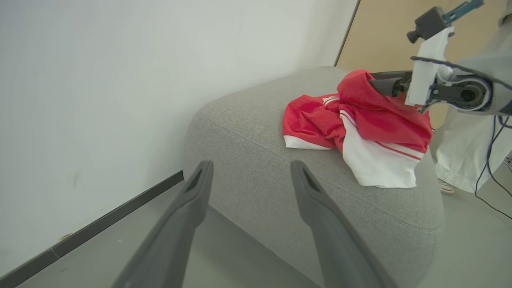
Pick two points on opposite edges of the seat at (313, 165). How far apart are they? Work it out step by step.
Physical size ≈ 48.4 cm
Edges: (220, 98), (435, 252)
Apparent size = √((435 - 220)² + (252 - 98)²) = 264 px
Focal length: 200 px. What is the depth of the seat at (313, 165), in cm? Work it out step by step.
Depth = focal length · physical size / apparent size = 200 · 48.4 / 264 = 36.7 cm
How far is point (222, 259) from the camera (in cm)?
49.5
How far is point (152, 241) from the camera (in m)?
0.061
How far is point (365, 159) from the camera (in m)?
0.309
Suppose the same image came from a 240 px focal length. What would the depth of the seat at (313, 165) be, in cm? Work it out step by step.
Depth = focal length · physical size / apparent size = 240 · 48.4 / 264 = 44.0 cm
